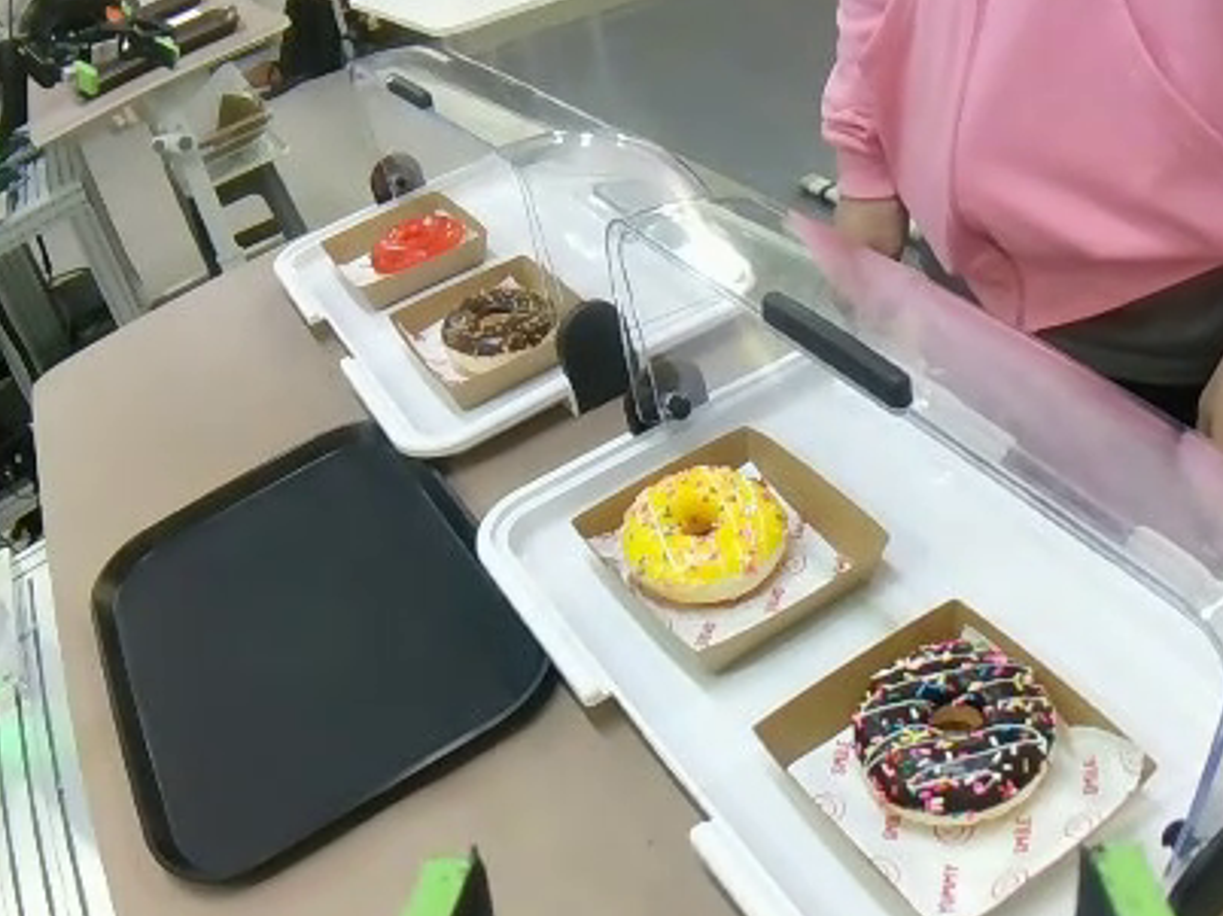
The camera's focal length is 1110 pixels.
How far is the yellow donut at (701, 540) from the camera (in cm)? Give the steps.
Physical span ~ 9.3 cm
Opposite edges: (622, 535), (786, 535)
Span in the image = 786 - 622 = 164 px
Depth = focal length * physical span / span in the image = 1110 * 9.3 / 164 = 62.9 cm
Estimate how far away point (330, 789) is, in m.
0.59
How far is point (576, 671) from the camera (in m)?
0.58
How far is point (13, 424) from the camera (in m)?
1.93
